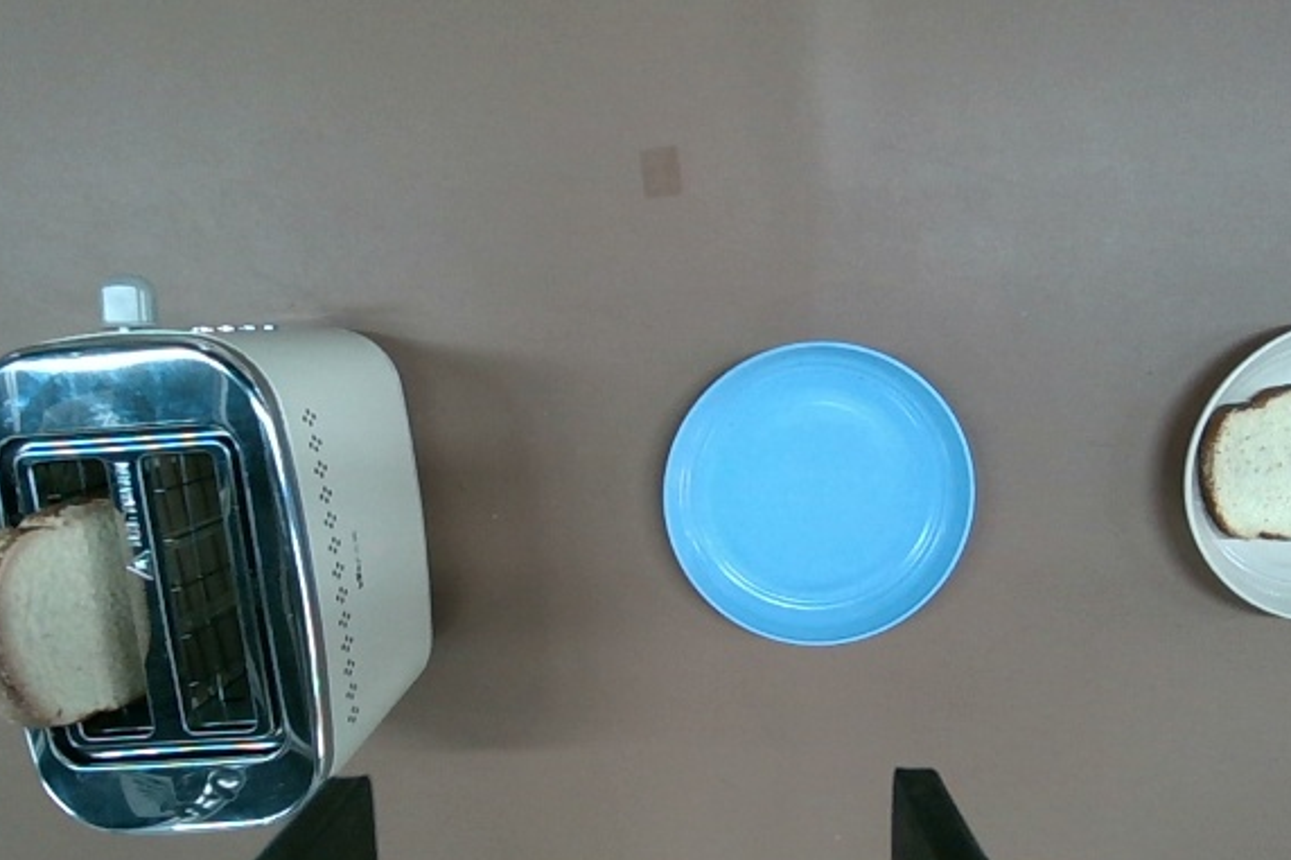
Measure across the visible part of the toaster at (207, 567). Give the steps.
Actual size ≈ 24.4 cm
Opposite edges: (170, 331), (248, 824)
Apparent size = sqrt((248 - 170)^2 + (824 - 331)^2) = 499 px
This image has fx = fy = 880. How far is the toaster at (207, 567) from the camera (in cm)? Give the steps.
Depth = focal length * actual size / apparent size = 880 * 24.4 / 499 = 43.0 cm
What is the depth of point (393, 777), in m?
0.623
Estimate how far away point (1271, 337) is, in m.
0.558
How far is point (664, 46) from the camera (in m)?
0.537
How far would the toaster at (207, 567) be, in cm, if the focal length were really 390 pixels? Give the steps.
Depth = focal length * actual size / apparent size = 390 * 24.4 / 499 = 19.1 cm
